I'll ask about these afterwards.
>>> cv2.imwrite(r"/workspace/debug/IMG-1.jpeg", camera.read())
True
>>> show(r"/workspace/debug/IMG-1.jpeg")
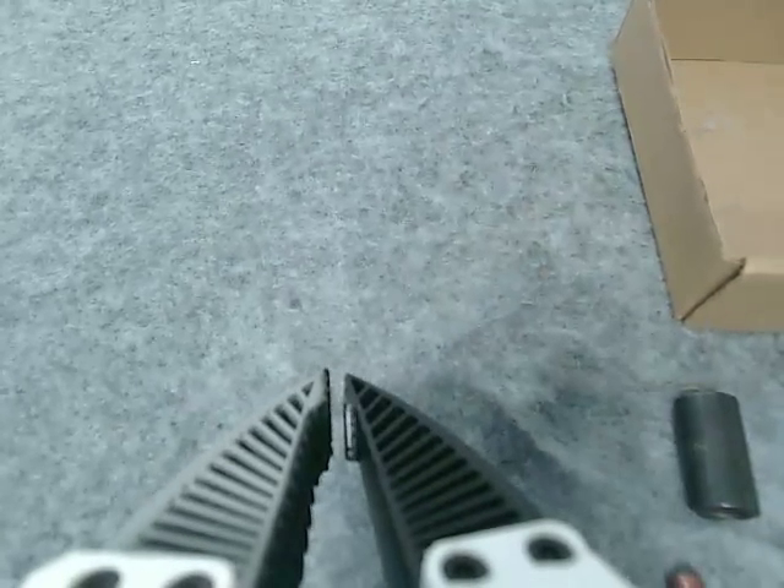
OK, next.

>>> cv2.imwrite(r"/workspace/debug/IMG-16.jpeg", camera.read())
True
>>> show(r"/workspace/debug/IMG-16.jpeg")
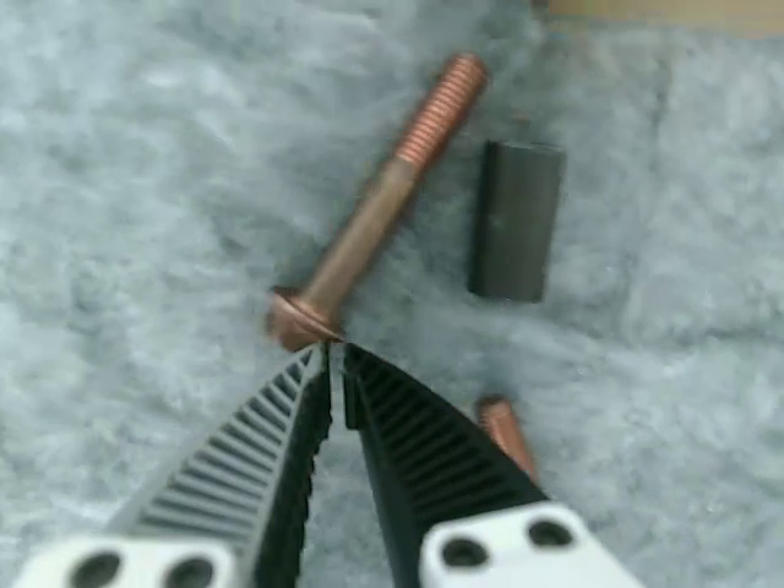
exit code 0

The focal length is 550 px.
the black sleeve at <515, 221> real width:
1.9 cm
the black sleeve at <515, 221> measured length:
3.7 cm
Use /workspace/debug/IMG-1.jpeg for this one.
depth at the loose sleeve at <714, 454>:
16.3 cm
